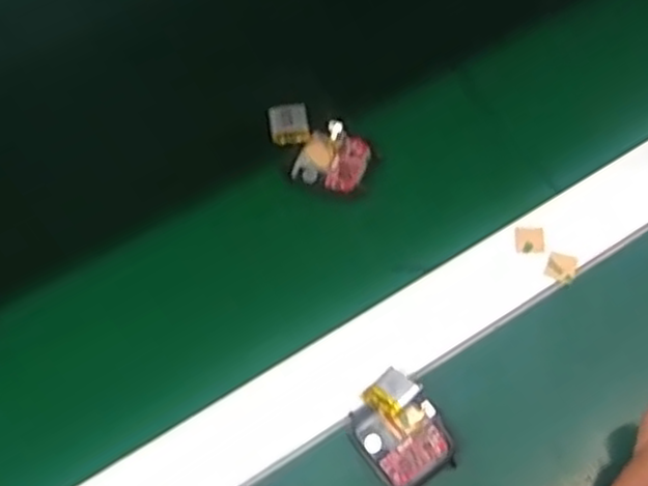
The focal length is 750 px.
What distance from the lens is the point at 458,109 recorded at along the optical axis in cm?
107.4

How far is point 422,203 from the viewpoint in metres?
1.126

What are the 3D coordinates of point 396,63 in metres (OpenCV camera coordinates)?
(0.105, -0.245, 1.052)

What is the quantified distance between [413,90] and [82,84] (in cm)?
42.3

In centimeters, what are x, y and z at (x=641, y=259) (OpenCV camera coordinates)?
(21.1, 0.9, 46.7)

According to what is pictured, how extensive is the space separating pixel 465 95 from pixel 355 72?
0.511 feet

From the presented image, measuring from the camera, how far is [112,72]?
1.082m

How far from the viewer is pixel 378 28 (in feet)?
3.384

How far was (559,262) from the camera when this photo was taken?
36.3cm

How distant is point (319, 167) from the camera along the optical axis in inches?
16.10

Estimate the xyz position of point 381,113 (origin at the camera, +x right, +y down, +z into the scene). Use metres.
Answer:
(0.086, -0.182, 1.077)

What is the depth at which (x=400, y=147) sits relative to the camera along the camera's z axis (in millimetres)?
1098

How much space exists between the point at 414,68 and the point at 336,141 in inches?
26.76

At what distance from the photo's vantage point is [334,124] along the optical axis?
0.408m

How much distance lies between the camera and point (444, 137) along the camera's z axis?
1.092m

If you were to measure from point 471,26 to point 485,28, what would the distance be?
0.065 feet
